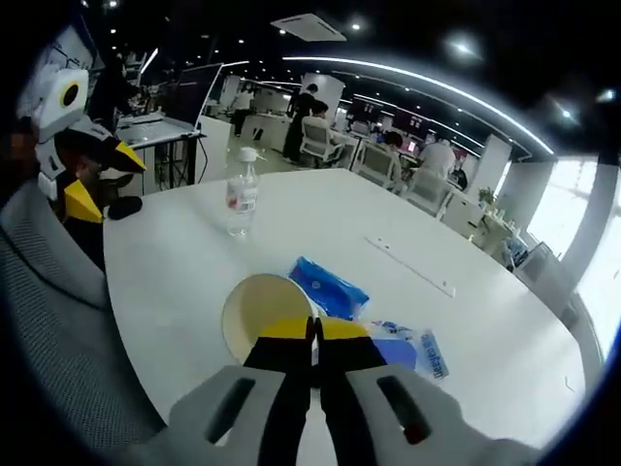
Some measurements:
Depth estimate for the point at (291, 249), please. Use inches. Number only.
16.7
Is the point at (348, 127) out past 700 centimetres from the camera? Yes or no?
no
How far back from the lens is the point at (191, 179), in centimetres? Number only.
77.7
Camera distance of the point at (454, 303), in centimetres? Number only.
40.0
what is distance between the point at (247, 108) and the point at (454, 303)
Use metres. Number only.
6.152
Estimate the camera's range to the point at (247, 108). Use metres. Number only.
4.867
